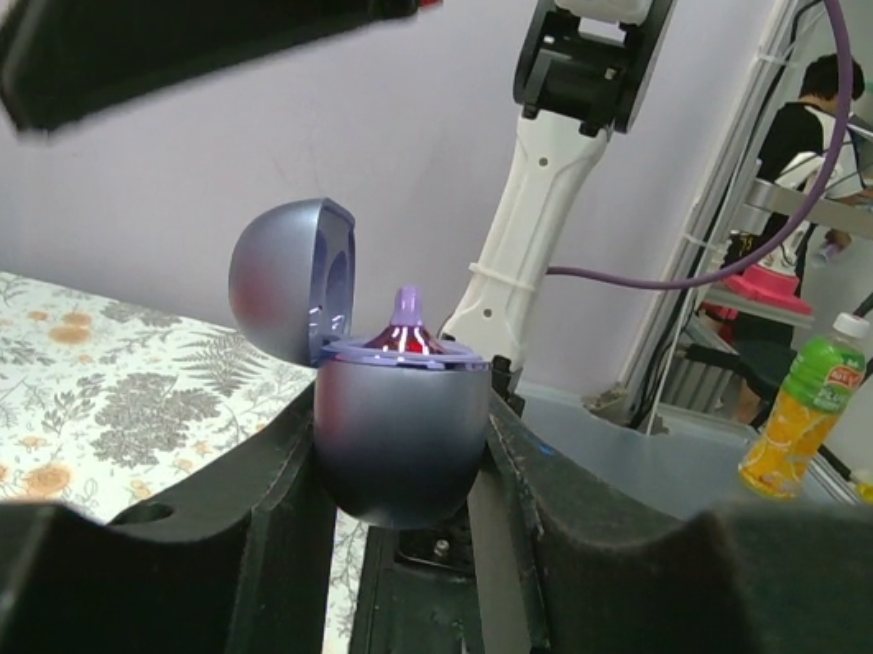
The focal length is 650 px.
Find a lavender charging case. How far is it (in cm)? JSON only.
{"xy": [398, 416], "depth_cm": 8.7}
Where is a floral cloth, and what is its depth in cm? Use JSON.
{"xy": [40, 390], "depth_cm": 57.4}
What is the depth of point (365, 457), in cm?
8.8
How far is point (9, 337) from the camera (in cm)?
64.1
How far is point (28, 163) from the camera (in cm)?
76.8
